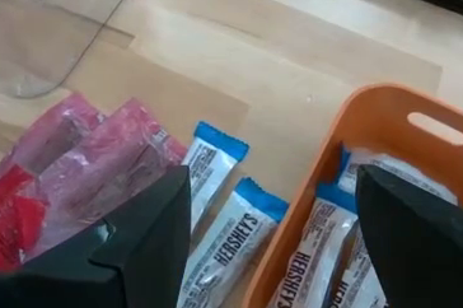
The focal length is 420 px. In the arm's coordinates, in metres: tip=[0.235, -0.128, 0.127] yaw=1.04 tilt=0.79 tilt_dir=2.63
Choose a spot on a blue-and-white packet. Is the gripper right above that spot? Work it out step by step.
Blue-and-white packet: pixel (252, 214)
Spot straight below the gripper: (272, 236)
Error right in the image ≈ -0.009 m
Error up in the image ≈ 0.019 m
Image right, in the arm's axes = (cos(yaw), sin(yaw)) = (cos(1.04), sin(1.04)) = (0.506, 0.862)
Image up, in the arm's axes = (-sin(yaw), cos(yaw)) = (-0.862, 0.506)
Move = error right × image right + error up × image up = -0.009 × (0.506, 0.862) + 0.019 × (-0.862, 0.506) = (-0.021, 0.002) m
New position = tip + move = (0.235, -0.128) + (-0.021, 0.002) = (0.214, -0.126) m
Length of the move = √((-0.021)² + 0.002²) = 0.021 m
Lined up (within 0.02 m)? 0.021 ≥ 0.02, so no
